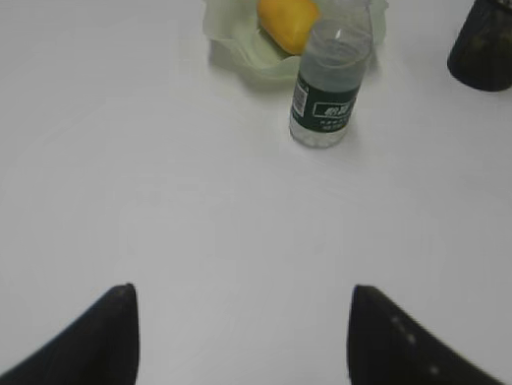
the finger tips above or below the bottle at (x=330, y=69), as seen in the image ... Below.
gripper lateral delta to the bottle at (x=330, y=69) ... 8 centimetres right.
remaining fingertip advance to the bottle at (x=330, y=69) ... 31 centimetres.
